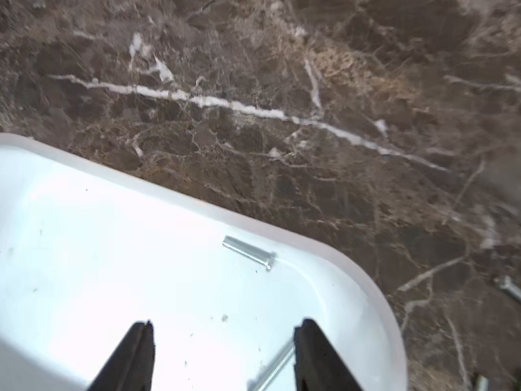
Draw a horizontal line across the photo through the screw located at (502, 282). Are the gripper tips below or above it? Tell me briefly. In the photo, the gripper tips are below the screw located at (502, 282).
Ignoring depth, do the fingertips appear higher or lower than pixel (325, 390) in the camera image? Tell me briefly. The fingertips are higher in the camera image.
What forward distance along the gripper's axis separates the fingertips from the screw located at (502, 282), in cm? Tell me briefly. 8.2 centimeters more.
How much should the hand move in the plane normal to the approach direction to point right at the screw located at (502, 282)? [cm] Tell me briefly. You'd move 16.8 centimeters right and 6.3 centimeters down.
